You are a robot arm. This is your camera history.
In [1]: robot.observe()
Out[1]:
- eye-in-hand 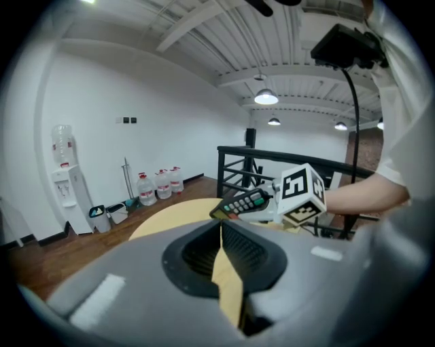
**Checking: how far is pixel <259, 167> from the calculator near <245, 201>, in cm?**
Estimated: 338 cm.

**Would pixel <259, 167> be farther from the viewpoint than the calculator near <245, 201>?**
yes

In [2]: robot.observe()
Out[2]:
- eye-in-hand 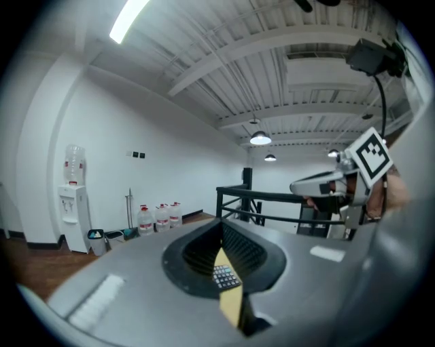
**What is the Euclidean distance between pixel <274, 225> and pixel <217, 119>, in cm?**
Looks like 575 cm.

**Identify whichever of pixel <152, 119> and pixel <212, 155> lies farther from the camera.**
Pixel <212, 155>, it's more distant.

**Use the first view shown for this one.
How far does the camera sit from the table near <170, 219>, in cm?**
Roughly 37 cm from the viewpoint.

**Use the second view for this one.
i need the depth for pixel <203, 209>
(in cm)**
The camera is 278 cm from pixel <203, 209>.

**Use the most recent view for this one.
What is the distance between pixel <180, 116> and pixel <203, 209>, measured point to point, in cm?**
approx 244 cm

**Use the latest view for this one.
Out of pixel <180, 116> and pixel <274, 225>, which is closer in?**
Pixel <180, 116> is the nearer one.

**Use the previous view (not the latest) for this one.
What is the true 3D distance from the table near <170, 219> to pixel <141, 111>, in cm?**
173 cm

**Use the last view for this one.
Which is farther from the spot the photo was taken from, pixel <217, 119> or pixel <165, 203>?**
That's pixel <217, 119>.

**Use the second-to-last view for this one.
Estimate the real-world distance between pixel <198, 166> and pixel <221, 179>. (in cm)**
It's about 163 cm.

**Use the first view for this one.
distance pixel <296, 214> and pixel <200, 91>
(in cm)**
My estimate is 283 cm.

